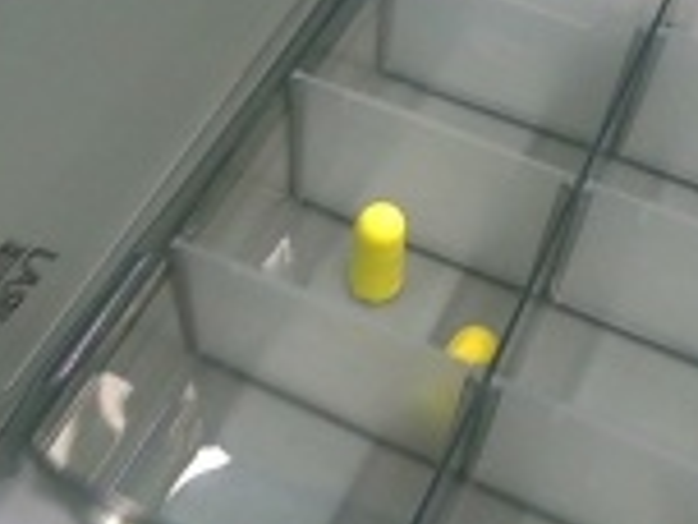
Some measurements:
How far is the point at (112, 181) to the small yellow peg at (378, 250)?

0.075 m.

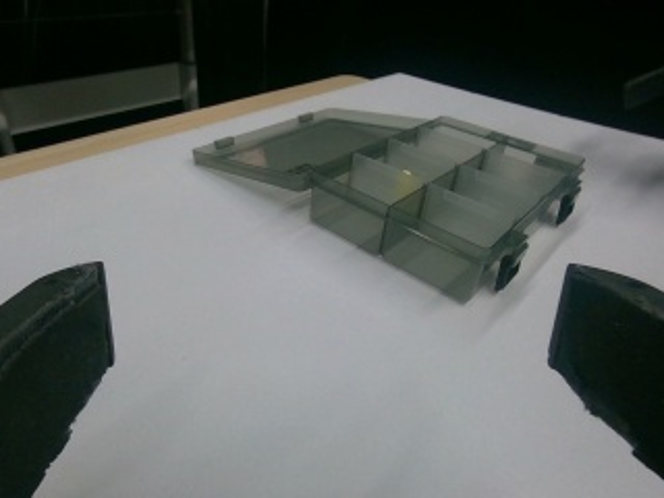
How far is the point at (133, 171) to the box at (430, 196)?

0.250 m.

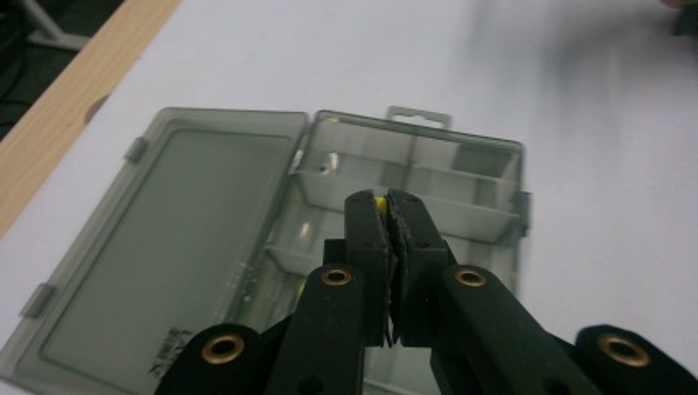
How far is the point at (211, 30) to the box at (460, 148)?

0.275 m.

